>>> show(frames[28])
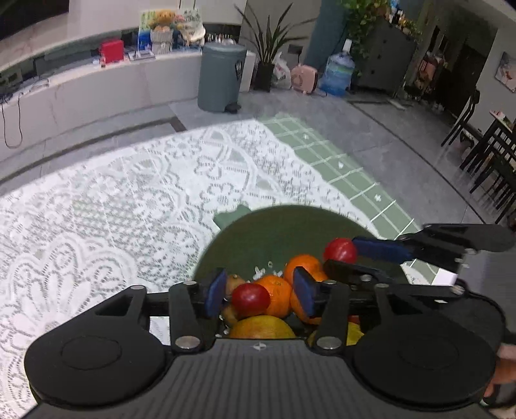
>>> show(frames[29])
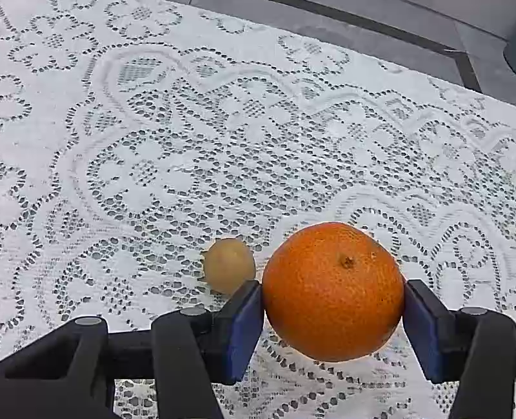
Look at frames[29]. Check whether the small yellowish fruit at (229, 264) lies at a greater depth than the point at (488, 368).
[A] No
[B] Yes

[B]

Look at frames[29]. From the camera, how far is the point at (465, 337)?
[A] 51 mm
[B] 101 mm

[B]

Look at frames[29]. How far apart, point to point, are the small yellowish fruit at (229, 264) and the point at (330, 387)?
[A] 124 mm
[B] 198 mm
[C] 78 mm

[C]

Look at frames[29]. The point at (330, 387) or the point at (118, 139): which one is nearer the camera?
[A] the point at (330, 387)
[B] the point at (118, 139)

[A]

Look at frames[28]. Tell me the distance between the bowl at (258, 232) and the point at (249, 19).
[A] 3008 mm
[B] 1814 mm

[B]

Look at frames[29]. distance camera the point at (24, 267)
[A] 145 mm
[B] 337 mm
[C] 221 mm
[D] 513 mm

[C]

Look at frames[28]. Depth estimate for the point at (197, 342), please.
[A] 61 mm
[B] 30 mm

[A]

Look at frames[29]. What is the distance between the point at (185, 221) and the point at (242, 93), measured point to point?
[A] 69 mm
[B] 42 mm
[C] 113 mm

[C]

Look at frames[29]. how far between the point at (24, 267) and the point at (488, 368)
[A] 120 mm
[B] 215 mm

[B]

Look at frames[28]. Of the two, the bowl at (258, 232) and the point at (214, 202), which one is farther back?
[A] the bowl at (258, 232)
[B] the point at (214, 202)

[B]

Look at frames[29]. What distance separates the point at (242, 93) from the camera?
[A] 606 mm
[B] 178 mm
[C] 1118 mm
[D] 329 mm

[D]

